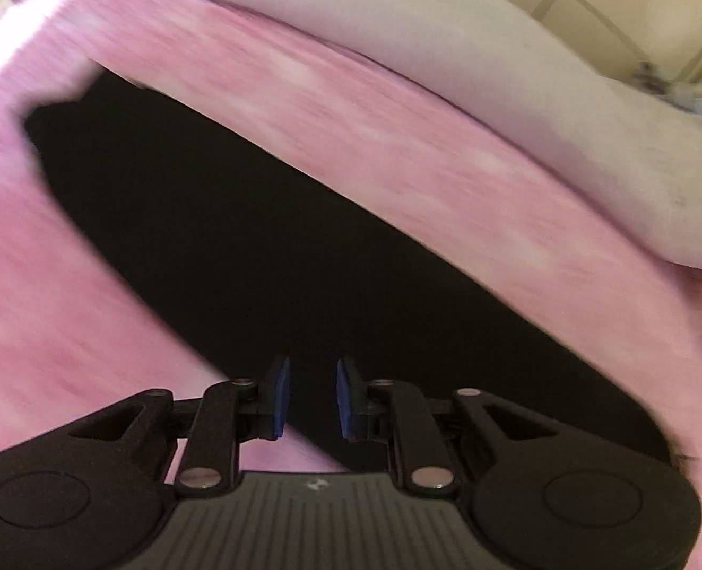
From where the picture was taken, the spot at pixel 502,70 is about 42.3 centimetres away.
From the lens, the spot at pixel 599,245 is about 49.4 centimetres away.
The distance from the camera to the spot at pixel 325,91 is 39.0 centimetres.
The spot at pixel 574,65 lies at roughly 60.4 centimetres from the camera.
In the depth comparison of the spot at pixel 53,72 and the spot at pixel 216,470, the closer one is the spot at pixel 216,470.
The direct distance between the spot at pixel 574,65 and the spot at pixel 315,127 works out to 61.0 centimetres.
